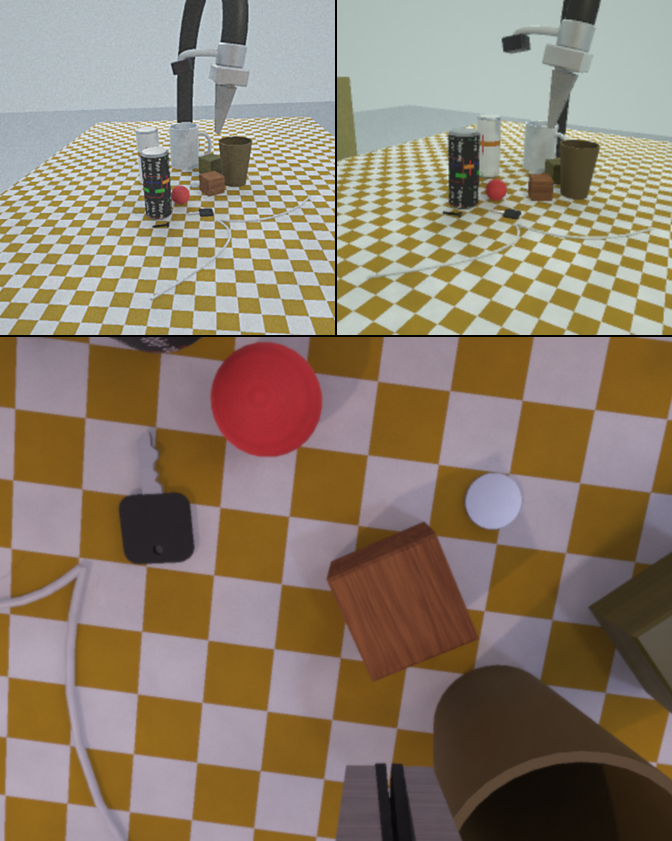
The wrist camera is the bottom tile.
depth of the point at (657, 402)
24.8 cm
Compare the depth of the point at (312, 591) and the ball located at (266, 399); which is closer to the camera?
the ball located at (266, 399)
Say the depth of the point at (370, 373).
24.9 cm
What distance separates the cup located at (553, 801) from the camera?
25.3 cm
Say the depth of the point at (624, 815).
21.6 cm
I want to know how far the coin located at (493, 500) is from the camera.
25.6 cm
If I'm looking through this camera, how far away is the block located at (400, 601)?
22.6 cm
